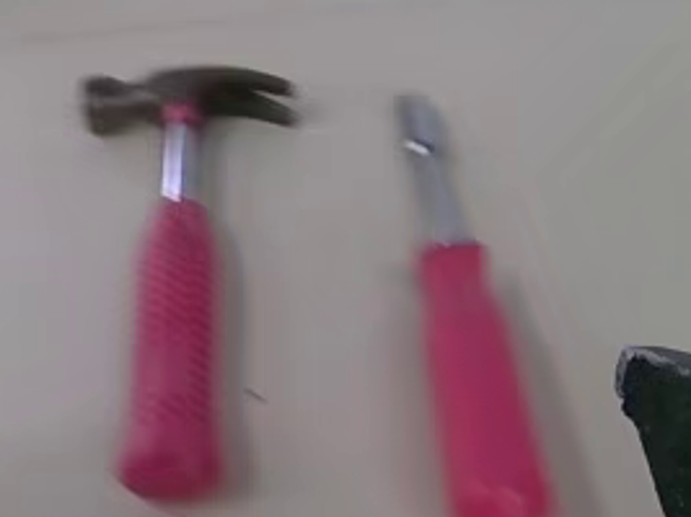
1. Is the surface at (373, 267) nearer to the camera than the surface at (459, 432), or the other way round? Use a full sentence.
The surface at (459, 432) and the surface at (373, 267) differ in depth, and the closer of them is the surface at (459, 432).
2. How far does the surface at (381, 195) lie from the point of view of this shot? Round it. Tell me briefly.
The surface at (381, 195) is at a depth of 0.30 m.
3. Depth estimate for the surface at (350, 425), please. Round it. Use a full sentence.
The range from the camera to the surface at (350, 425) is 0.23 m.
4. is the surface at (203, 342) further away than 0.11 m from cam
Yes.
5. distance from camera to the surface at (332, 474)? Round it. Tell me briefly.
The depth at the surface at (332, 474) is 0.22 m.
